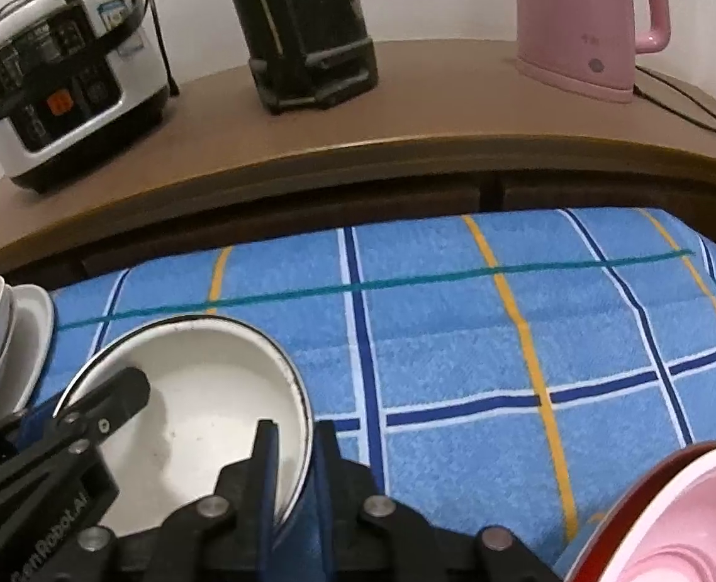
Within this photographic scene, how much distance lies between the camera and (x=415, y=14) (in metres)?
0.484

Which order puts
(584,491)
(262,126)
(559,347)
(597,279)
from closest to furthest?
(584,491) → (559,347) → (597,279) → (262,126)

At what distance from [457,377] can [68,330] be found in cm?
24.8

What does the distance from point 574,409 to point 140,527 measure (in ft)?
0.635

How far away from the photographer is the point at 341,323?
19.1 centimetres

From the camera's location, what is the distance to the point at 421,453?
0.144m

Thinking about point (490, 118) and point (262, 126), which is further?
point (262, 126)

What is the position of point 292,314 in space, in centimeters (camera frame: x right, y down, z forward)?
(-3.4, 1.2, 19.8)

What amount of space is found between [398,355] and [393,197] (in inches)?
5.04

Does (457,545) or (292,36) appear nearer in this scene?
(457,545)

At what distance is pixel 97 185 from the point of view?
266 millimetres

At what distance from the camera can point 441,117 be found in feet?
0.841

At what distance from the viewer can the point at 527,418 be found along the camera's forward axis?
0.148 meters

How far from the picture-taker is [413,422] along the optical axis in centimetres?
15.3

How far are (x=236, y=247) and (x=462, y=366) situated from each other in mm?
164

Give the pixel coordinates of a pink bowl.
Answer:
(704,572)

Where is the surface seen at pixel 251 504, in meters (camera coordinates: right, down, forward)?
(-0.023, 0.048, 0.075)

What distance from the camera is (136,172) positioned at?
26.4 cm
